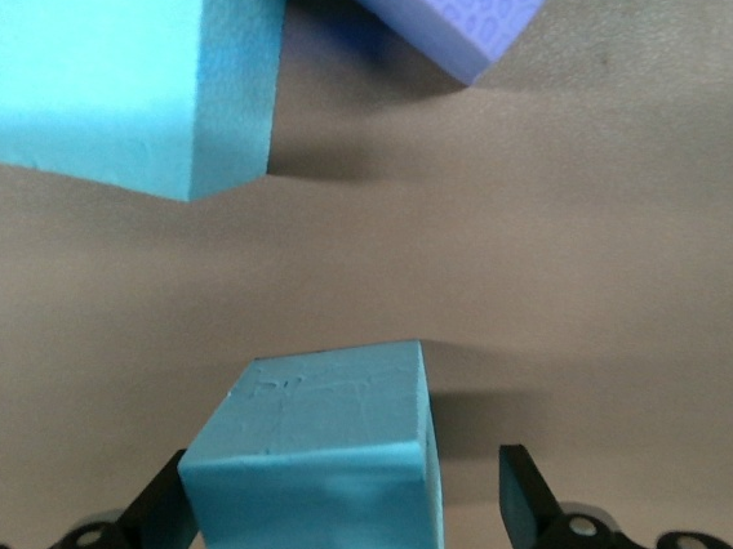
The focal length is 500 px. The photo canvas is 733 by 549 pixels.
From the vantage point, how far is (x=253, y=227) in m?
0.165

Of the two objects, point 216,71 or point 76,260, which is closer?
point 216,71

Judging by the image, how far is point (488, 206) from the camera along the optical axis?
6.09 inches

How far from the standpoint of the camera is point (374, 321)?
17.0cm

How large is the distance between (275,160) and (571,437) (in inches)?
5.51

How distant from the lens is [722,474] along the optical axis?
17.4 cm

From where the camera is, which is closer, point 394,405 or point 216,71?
point 216,71

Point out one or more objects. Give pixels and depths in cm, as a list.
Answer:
- light blue block [320,477]: 11.6 cm

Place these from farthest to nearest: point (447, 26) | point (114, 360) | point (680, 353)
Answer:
point (114, 360) > point (680, 353) > point (447, 26)

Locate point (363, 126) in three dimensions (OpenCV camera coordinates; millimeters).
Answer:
(-1, -45, 152)

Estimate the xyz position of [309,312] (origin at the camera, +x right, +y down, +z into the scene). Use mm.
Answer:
(-19, 13, 171)

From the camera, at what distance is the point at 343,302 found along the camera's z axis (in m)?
0.169

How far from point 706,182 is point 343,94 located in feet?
0.370

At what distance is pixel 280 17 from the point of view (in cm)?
14.3

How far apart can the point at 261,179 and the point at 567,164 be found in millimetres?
95

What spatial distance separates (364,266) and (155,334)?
3.13 inches

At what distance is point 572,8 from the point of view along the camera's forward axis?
0.136 m

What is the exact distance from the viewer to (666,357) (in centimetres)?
16.3
